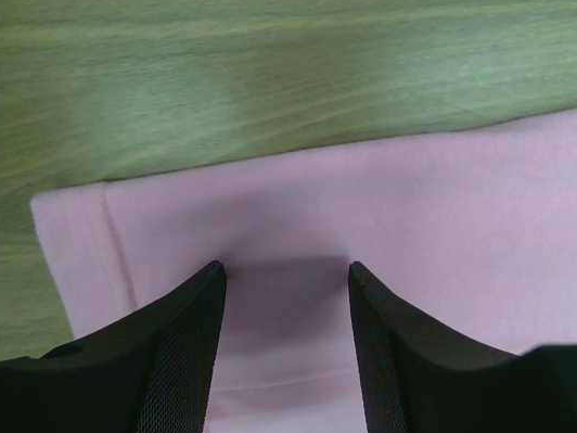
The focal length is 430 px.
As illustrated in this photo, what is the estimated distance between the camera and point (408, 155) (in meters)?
0.146

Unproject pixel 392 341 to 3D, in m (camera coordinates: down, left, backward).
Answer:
(0.023, -0.020, -0.079)

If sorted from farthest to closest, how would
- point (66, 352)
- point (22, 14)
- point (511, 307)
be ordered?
point (511, 307) > point (22, 14) > point (66, 352)

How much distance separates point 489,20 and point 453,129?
3.6cm

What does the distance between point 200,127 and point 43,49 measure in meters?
0.054

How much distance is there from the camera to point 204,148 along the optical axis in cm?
14.4

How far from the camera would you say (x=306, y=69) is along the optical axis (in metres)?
0.139

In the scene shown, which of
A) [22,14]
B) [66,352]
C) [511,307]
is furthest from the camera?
[511,307]

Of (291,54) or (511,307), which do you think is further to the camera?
(511,307)

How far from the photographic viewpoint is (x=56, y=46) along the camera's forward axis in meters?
0.135

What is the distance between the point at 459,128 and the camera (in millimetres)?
145

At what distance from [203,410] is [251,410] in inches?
2.37

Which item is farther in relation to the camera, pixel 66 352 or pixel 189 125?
pixel 189 125

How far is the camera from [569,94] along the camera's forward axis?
14.2cm

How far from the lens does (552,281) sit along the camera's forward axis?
159 mm

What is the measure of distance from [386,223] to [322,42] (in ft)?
0.213

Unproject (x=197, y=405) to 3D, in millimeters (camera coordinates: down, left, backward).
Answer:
(48, 23, -109)

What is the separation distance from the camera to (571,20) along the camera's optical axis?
0.448ft

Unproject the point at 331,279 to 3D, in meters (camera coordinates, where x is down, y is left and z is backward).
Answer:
(0.023, -0.016, -0.157)

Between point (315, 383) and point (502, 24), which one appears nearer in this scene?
point (502, 24)

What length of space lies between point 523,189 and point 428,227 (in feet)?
0.120

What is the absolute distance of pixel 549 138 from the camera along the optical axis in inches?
5.73

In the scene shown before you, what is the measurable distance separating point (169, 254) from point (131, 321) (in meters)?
0.061
